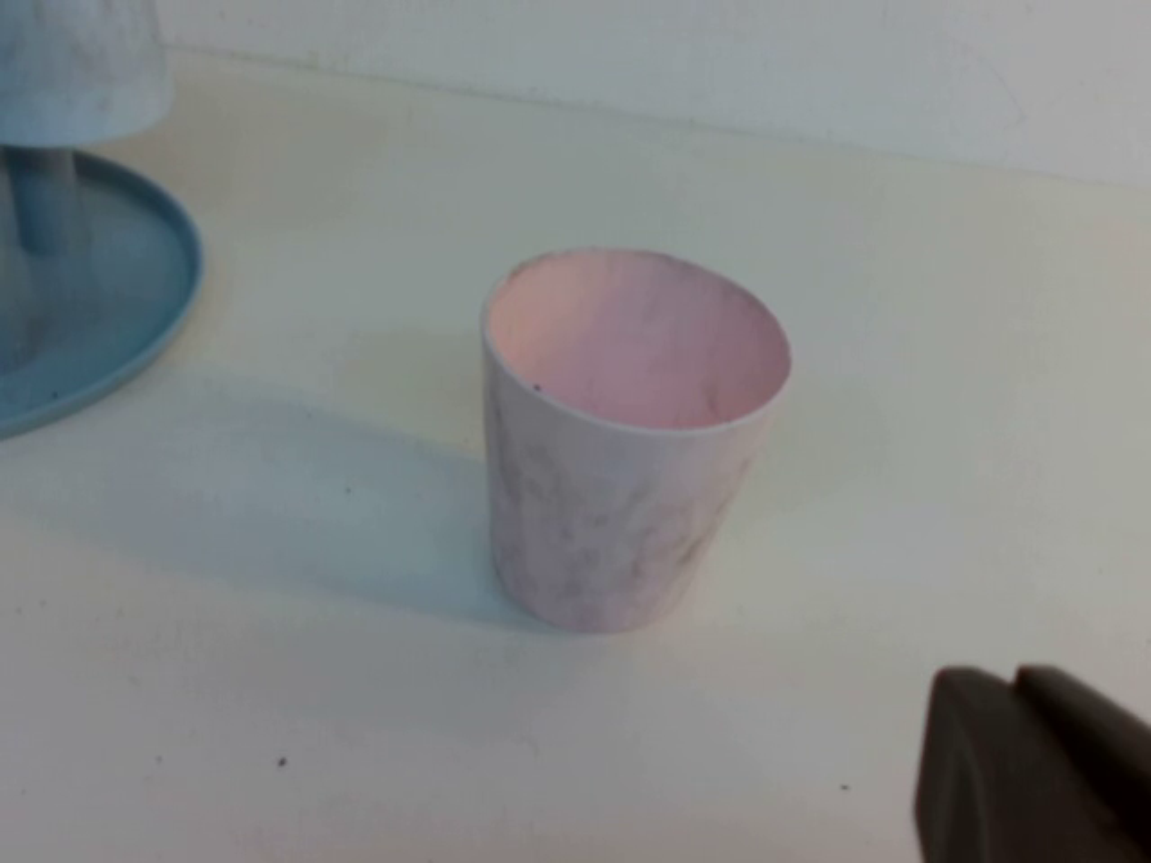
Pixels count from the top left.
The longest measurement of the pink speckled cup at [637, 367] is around 10.6 cm.
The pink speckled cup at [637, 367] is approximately 6.8 cm in width.
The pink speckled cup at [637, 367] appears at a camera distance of 32.2 cm.
